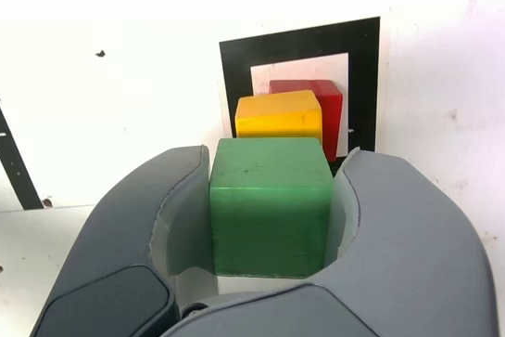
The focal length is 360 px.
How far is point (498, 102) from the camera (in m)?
0.23
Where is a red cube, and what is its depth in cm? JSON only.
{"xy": [329, 97], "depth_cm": 20.0}
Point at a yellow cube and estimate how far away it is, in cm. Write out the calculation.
Location: (290, 113)
Opposite edges: (236, 111), (321, 116)
Apparent span = √((321 − 236)² + (116 − 111)²) = 85 px
Real span ≈ 3.9 cm
Distance = focal length × real span ÷ apparent span = 360 × 3.9 ÷ 85 = 16.5 cm
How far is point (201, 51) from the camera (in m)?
0.23
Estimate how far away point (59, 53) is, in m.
0.25
